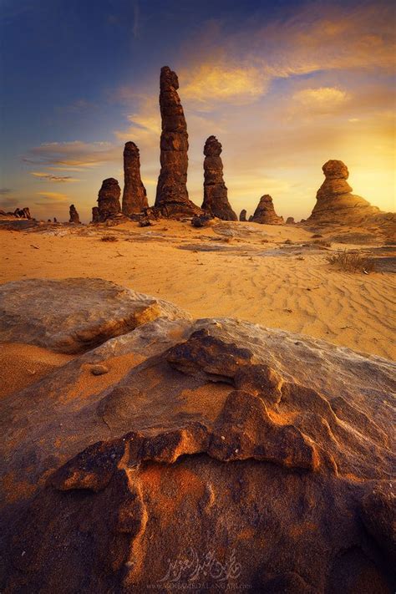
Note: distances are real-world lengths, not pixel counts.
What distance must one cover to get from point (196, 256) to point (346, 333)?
277 inches

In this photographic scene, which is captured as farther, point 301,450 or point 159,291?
point 159,291

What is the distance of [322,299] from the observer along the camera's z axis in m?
5.65

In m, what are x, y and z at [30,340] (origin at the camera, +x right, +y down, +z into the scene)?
(-1.49, 0.39, 2.63)

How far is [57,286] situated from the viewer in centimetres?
378

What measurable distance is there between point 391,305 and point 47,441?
5.89 meters

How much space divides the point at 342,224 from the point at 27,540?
32.8 meters

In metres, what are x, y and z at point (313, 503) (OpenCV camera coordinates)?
(0.38, 0.68, 0.97)

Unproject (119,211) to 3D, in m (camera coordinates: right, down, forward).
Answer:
(-8.94, -9.65, 33.34)

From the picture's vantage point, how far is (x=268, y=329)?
2574mm

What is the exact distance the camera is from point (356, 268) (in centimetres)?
772

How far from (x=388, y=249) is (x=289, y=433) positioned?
13194mm

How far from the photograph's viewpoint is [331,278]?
7.03 meters

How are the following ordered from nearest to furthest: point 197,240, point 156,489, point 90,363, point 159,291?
point 156,489, point 90,363, point 159,291, point 197,240

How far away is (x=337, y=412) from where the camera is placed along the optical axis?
4.68 ft

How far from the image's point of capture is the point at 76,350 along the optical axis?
104 inches

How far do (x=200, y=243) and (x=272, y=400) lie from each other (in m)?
14.5

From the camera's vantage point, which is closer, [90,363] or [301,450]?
[301,450]

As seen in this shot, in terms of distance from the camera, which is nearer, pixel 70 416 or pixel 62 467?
pixel 62 467

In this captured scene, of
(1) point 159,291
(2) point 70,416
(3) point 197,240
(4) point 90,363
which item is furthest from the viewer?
(3) point 197,240

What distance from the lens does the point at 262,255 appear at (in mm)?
11453

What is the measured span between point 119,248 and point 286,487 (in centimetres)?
1208

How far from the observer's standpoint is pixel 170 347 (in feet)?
6.53
